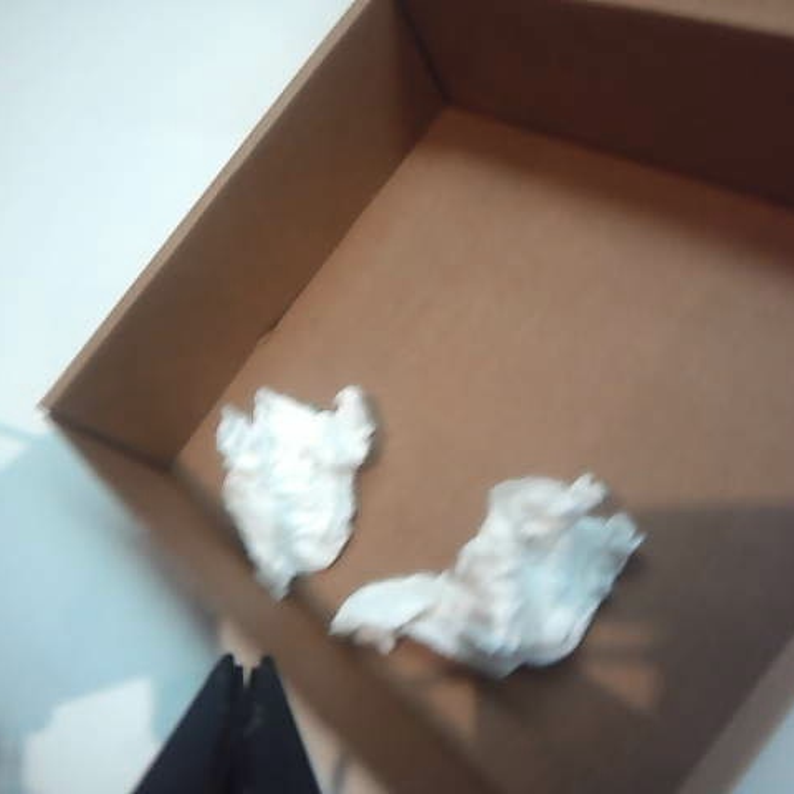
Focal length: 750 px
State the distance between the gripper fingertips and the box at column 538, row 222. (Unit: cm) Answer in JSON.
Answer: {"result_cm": 19.9}
